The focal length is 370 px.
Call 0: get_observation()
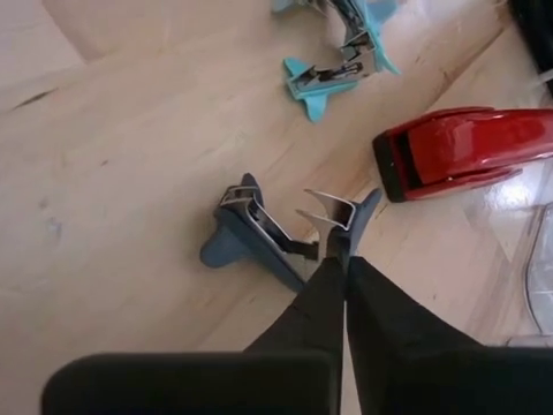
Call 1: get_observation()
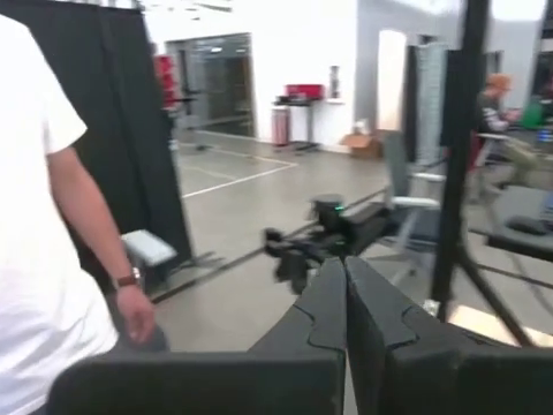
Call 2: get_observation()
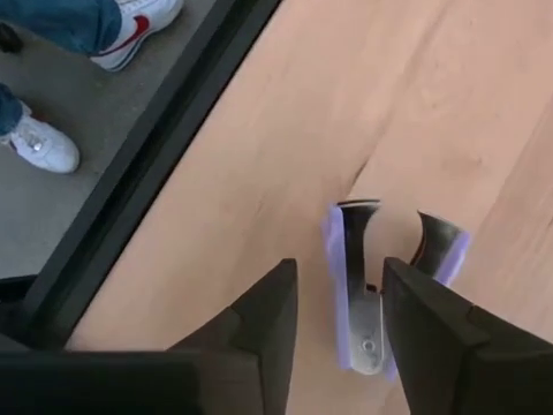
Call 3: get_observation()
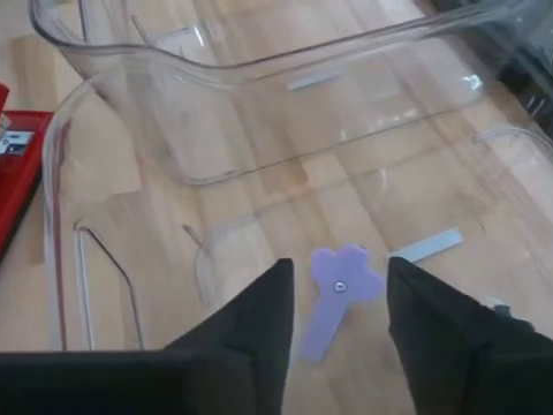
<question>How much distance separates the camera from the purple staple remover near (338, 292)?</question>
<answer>Approximately 17.5 centimeters.</answer>
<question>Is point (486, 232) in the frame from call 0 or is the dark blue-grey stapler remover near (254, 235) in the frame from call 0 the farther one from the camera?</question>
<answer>Point (486, 232) in the frame from call 0.</answer>
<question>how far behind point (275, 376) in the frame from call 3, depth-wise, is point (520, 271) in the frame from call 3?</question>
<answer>Approximately 10.9 centimeters.</answer>
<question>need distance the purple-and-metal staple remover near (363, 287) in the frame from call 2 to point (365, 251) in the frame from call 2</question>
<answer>Approximately 1.7 centimeters.</answer>
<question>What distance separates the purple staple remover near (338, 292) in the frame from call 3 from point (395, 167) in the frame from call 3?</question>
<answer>Approximately 9.1 centimeters.</answer>
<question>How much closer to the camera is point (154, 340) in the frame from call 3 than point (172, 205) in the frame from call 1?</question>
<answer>240.6 centimeters.</answer>
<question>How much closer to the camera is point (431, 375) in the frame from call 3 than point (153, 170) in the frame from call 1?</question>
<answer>235.3 centimeters.</answer>
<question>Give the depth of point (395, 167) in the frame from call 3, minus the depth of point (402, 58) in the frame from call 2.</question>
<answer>8.9 centimeters.</answer>
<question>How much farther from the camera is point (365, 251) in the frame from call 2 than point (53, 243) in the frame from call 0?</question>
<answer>2.2 centimeters.</answer>
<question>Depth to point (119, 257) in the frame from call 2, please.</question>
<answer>Approximately 13.2 centimeters.</answer>
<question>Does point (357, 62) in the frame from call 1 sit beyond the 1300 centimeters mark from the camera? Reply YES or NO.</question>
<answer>NO.</answer>
